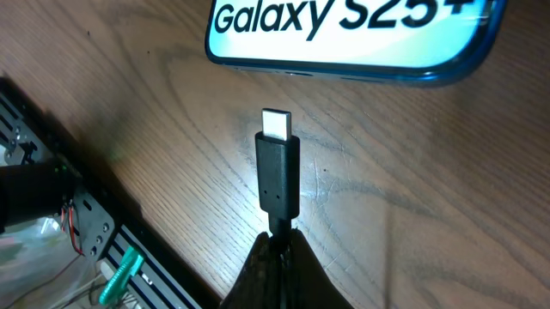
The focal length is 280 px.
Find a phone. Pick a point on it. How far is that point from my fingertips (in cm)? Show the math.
Where the fingertips would meet: pixel (271, 255), depth ≈ 9.5 cm
Phone: pixel (407, 41), depth ≈ 5.2 cm
Forward = object depth - fingertip depth = 5.2 - 9.5 = -4.3 cm
Right of the fingertips ≈ 2.6 cm
Down from the fingertips ≈ -5.6 cm
Distance = √(forward² + right² + down²) = √((-4.3)² + 2.6² + (-5.6)²) = 7.5 cm
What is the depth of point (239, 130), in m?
0.259
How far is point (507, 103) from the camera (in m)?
0.185
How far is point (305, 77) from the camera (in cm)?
23.3
